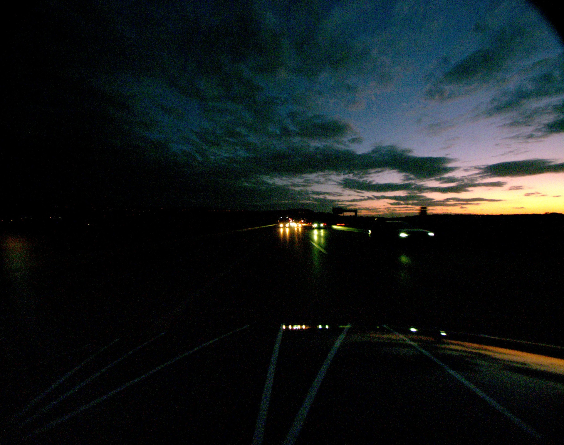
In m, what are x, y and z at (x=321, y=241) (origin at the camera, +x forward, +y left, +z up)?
(16.07, -3.10, -1.37)

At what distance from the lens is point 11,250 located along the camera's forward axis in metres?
19.3

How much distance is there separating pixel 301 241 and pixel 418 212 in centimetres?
4014

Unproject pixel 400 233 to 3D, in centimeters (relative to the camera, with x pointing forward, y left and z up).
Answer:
(1317, -784, -59)

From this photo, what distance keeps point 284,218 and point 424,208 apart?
37708 mm

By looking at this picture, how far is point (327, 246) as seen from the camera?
13.0 m

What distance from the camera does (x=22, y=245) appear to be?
67.7 ft

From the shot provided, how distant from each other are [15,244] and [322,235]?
33.0 meters

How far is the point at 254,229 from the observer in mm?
40305

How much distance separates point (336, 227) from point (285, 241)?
24308 mm

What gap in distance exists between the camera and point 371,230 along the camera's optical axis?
48.6 ft

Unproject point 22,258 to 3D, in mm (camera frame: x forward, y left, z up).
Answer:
(16197, 21279, -2721)

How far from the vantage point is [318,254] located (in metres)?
9.99

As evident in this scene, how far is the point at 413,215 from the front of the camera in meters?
44.8

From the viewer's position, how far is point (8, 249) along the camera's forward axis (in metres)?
19.4

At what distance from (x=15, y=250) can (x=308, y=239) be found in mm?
28479

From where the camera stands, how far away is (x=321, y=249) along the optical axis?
11756 millimetres
